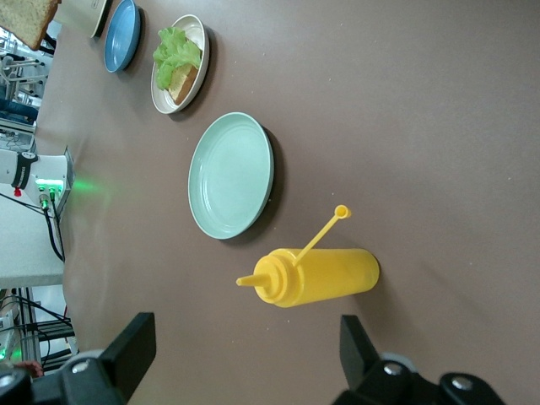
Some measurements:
[INFO] the bread at [184, 75] longest dimension (cm): 7.4
[INFO] depth to the lettuce (cm): 62.7
